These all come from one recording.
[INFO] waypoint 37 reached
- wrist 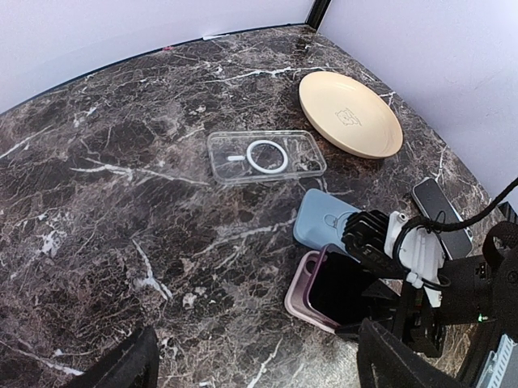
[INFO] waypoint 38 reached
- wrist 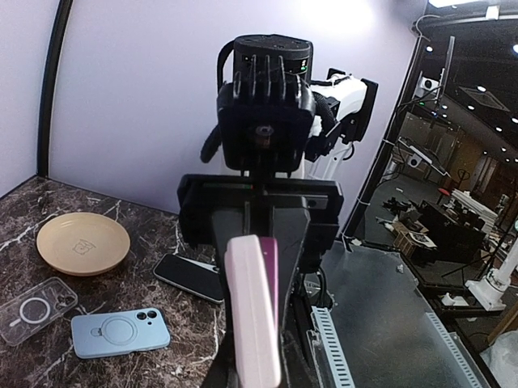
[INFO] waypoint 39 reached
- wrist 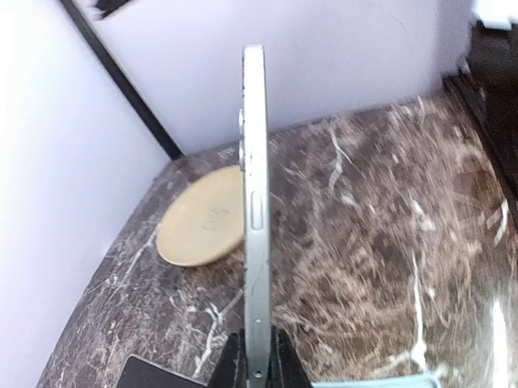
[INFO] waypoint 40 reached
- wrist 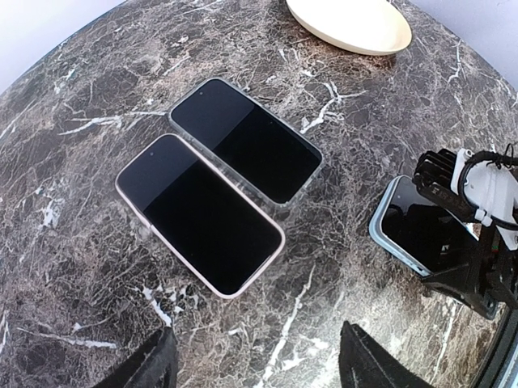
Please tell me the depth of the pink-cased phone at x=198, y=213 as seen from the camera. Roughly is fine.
Roughly 9 in
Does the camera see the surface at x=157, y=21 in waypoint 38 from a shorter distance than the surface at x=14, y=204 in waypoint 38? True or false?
False
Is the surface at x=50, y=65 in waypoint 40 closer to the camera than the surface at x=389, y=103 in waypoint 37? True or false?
True
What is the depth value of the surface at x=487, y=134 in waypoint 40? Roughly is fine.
Roughly 12 in
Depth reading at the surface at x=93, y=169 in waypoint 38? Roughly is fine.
Roughly 29 in
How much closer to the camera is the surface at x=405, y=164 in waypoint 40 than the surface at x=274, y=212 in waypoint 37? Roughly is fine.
2 in
